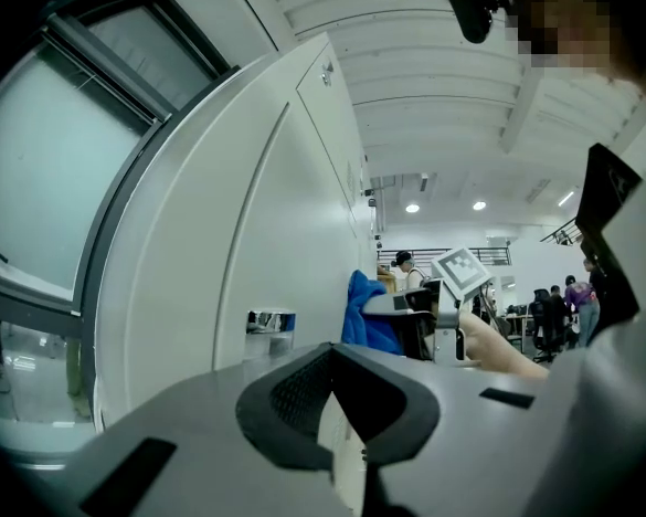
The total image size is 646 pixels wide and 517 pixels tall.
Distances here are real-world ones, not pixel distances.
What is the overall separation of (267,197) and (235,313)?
6.0 centimetres

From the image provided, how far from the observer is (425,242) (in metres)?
5.199

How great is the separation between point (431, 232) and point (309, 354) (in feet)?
21.280

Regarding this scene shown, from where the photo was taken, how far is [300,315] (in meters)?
0.114

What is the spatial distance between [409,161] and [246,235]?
205.5 cm

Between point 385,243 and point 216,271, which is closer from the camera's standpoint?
point 216,271

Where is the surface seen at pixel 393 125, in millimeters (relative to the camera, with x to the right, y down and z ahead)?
(698, -1346, 1338)

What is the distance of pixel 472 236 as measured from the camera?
4630 mm

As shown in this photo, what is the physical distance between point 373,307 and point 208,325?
21.2 cm

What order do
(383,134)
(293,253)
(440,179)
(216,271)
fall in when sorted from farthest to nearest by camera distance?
(440,179)
(383,134)
(293,253)
(216,271)

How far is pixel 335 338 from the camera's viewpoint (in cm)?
18.2

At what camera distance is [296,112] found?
4.49 inches

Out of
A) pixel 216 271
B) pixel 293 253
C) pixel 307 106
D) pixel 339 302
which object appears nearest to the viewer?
pixel 216 271

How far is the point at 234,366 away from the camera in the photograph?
64 mm

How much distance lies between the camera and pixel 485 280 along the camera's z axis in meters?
0.162

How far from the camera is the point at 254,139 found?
74 mm

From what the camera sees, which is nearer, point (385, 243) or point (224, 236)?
point (224, 236)

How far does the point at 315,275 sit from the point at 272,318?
61 mm

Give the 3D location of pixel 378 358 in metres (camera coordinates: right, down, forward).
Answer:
(0.031, 0.056, 0.082)

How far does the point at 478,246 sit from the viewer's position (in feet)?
14.847

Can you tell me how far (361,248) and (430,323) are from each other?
21.9 cm

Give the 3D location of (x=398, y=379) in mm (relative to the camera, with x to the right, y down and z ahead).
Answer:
(32, 53, 60)

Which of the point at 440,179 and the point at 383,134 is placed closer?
the point at 383,134
